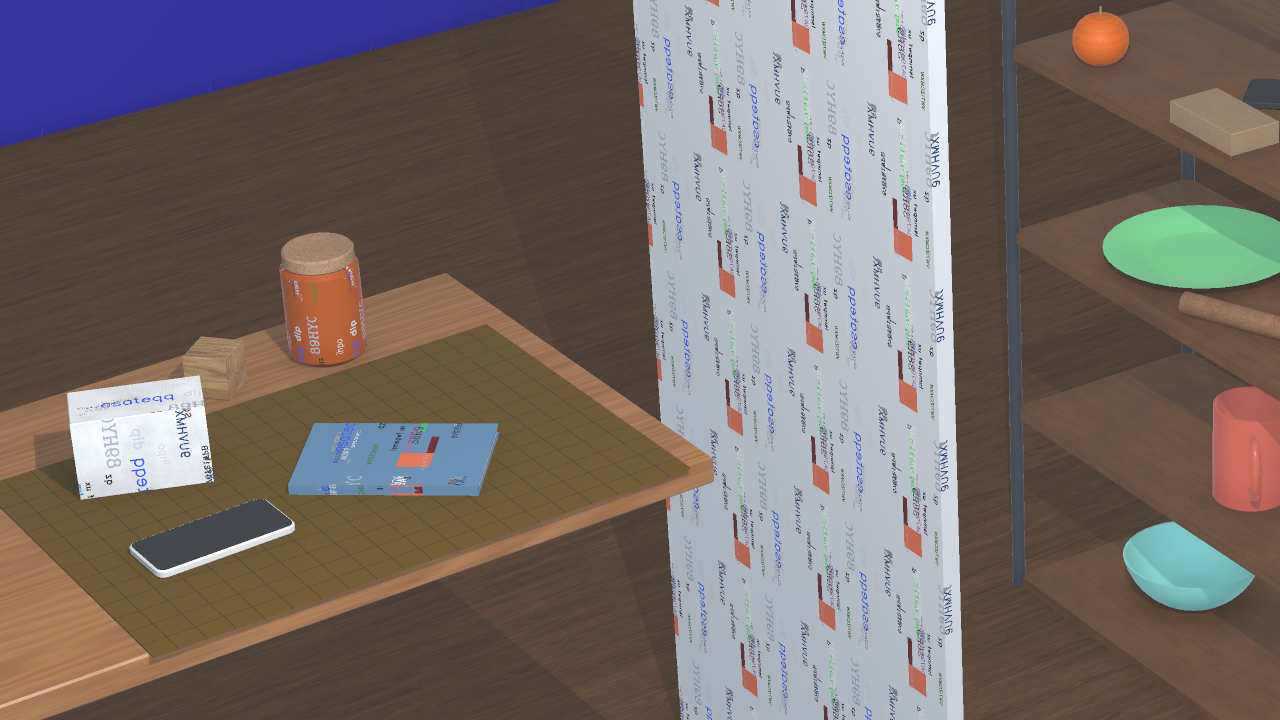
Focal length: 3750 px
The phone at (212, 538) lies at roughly 3.4 meters from the camera.
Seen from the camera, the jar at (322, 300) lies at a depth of 3.7 meters.
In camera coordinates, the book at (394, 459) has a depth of 3.5 meters.
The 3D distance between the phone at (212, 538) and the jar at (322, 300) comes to 0.4 meters.
